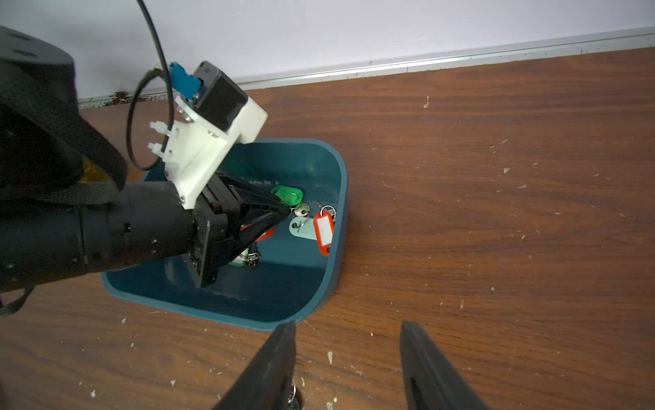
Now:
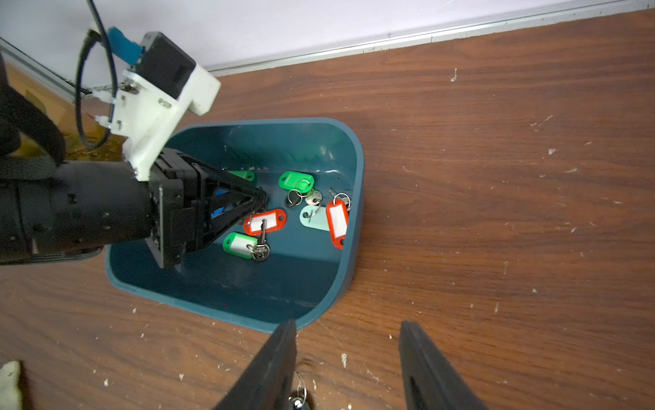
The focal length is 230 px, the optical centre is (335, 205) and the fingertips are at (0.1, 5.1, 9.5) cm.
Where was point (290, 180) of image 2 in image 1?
[280, 194]
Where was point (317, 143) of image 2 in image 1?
[305, 161]
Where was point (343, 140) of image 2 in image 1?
[328, 159]
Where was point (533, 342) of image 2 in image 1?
[492, 333]
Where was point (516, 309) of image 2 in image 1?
[478, 305]
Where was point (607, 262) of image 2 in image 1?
[549, 263]
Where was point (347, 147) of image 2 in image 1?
[333, 165]
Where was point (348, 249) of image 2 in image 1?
[333, 256]
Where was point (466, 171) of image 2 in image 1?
[437, 186]
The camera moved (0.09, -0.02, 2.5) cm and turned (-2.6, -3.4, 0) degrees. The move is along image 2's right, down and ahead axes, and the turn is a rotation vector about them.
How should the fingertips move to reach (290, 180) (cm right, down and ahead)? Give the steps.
In image 1: (280, 194)
Lens distortion: small
Without the rotation = (280, 194) rotated by (2.6, 3.4, 0) degrees = (294, 184)
Disparity in x = 294 - 290 = 4 px, too small to triangulate
Depth by eye ≈ 26.5 cm
Right of the camera ≈ -5.2 cm
Down from the camera ≈ -2.6 cm
From the fingertips = (right, down, depth) - fingertips = (-5.2, -2.6, 26.5) - (0.1, 5.1, 9.5) = (-5.3, -7.7, 17.0) cm
Between the fingers? no
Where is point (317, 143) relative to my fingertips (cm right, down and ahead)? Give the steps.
In image 1: (305, 161)
Lens distortion: small
Without the rotation = (305, 161) rotated by (2.6, 3.4, 0) degrees = (319, 150)
Disparity in y = 150 - 143 = 7 px, too small to triangulate
Depth by eye ≈ 23.1 cm
Right of the camera ≈ -1.8 cm
Down from the camera ≈ -5.8 cm
From the fingertips = (right, down, depth) - fingertips = (-1.8, -5.8, 23.1) - (0.1, 5.1, 9.5) = (-1.9, -10.9, 13.6) cm
Between the fingers? no
